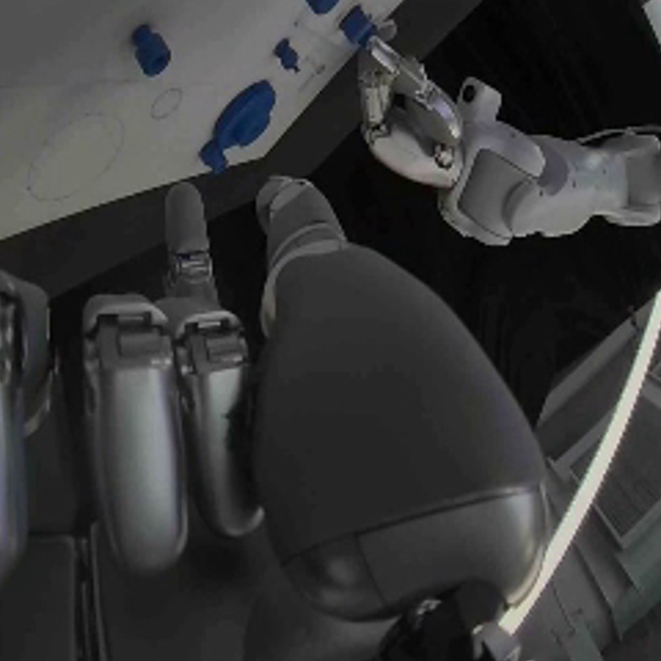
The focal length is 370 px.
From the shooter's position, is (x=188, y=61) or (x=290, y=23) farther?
(x=290, y=23)

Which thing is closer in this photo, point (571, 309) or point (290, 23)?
point (290, 23)

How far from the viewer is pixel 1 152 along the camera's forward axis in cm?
11.3

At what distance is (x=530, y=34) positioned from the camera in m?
1.232

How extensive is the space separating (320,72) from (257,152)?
0.114 meters

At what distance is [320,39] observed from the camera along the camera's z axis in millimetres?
273

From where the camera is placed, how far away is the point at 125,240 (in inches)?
12.95

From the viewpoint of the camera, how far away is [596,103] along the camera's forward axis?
127.2 centimetres

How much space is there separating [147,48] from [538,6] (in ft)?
5.631

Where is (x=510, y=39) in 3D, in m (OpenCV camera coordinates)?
(0.795, -0.933, 1.260)

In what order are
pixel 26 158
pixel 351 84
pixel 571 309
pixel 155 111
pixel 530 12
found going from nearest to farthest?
pixel 26 158, pixel 155 111, pixel 351 84, pixel 530 12, pixel 571 309

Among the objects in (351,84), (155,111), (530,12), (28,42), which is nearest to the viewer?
(28,42)

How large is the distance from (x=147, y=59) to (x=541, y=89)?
1.706 m

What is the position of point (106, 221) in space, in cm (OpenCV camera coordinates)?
(-18.6, -6.9, 26.3)

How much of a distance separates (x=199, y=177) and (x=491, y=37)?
1.485m

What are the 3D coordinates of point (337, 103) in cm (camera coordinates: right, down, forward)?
(1.5, -26.4, 49.6)

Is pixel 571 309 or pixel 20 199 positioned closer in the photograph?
pixel 20 199

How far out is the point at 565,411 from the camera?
2.540 meters

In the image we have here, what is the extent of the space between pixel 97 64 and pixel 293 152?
471mm

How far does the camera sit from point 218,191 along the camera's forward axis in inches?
17.05

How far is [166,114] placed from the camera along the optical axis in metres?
0.201

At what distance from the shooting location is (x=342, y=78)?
0.413 meters

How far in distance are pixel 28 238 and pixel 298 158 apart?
19.31 inches
